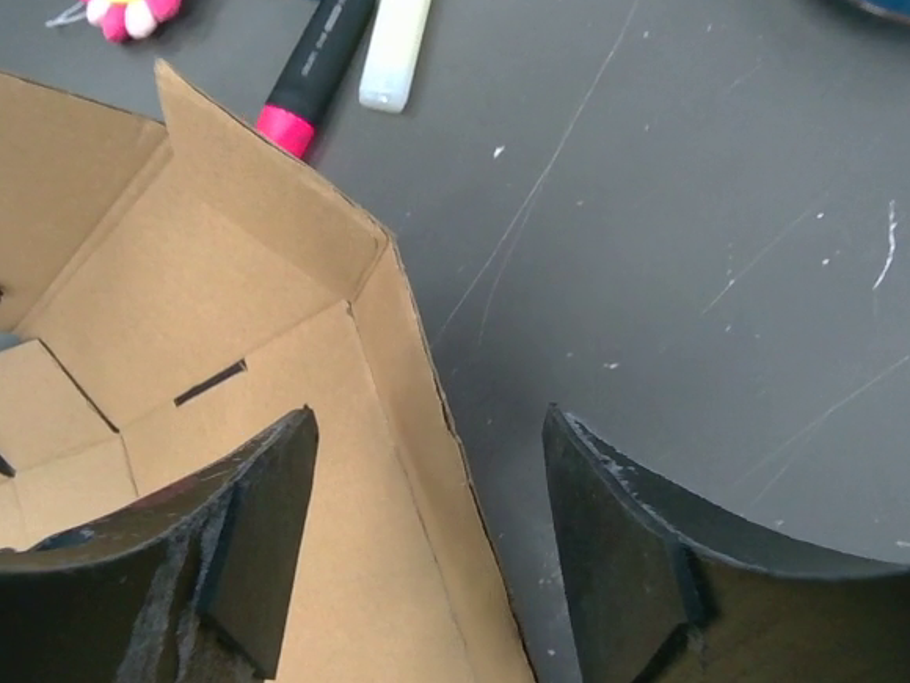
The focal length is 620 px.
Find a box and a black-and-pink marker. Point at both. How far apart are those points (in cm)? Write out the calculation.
Box: at (189, 280), depth ≈ 20.5 cm
Black-and-pink marker: at (300, 98), depth ≈ 28.4 cm
Difference in the image plane ≈ 9.4 cm
Depth difference = 28.4 - 20.5 = 7.9 cm
Total distance = sqrt(difference in the image plane^2 + depth difference^2) = sqrt(9.4^2 + 7.9^2) = 12.3 cm
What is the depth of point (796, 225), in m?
0.275
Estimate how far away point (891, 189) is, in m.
0.273
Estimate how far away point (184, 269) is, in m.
0.201
